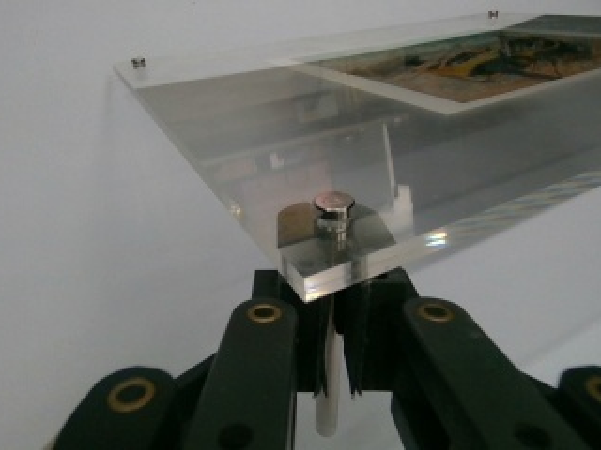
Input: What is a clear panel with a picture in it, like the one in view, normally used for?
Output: Displaying a picture or photo
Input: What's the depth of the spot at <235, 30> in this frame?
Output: about 30.3 cm
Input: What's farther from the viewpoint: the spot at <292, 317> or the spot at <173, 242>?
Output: the spot at <173, 242>
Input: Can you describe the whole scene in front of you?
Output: A clear panel with metal studs at its corners is in front of a plain, pale background, and a picture with a white border is visible in it. The black gripper fingers reach up from the bottom of the view to the panel's nearest corner, where there is a shiny metal stud. The panel's surface shows some faint reflections.
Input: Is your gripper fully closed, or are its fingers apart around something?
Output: Apart, around a clear panel's corner
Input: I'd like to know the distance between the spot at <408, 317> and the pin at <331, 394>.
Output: about 3.1 cm
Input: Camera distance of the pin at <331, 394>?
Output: about 9.0 cm
